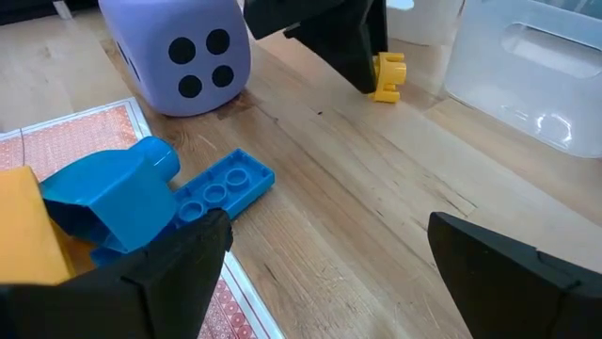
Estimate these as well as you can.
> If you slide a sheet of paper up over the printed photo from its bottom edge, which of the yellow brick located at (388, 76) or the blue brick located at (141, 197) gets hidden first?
the blue brick
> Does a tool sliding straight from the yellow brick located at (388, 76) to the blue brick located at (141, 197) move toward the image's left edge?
yes
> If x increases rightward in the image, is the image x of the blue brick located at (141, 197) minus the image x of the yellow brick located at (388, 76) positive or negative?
negative
